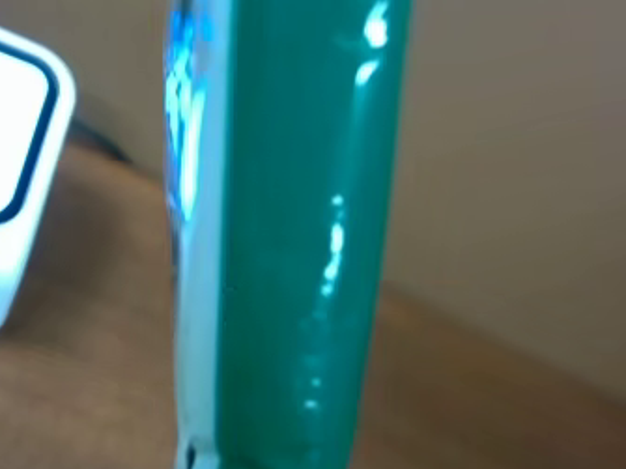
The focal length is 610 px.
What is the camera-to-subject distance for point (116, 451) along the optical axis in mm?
284

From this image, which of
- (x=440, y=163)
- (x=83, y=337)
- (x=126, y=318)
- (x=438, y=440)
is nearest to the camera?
(x=83, y=337)

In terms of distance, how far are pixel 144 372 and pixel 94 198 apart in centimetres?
11.3

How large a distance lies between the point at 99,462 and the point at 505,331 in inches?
13.50

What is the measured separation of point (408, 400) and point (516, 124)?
0.190 metres

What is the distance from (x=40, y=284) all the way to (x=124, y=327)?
0.051 meters

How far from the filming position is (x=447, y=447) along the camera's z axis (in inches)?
16.32

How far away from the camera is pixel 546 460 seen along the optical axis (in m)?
0.464

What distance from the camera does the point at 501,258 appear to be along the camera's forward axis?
1.442 feet

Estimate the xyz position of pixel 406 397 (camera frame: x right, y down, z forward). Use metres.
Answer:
(0.061, 0.110, 0.416)

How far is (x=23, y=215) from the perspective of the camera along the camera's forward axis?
24.9cm

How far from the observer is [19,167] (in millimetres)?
254

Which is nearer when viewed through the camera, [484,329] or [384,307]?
[384,307]

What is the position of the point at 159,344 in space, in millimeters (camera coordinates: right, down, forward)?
(-86, 62, 329)

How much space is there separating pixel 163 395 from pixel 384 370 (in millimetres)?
165

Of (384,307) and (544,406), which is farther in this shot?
(544,406)

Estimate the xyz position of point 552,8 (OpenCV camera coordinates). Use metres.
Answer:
(0.110, -0.105, 0.302)

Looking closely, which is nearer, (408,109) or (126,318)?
(126,318)

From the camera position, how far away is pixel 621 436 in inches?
21.13

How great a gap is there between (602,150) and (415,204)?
10.7 cm

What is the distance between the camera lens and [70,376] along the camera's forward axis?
0.290 meters

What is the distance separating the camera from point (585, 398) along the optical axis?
0.536 metres

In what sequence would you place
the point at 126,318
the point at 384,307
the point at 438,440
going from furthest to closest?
the point at 384,307, the point at 438,440, the point at 126,318
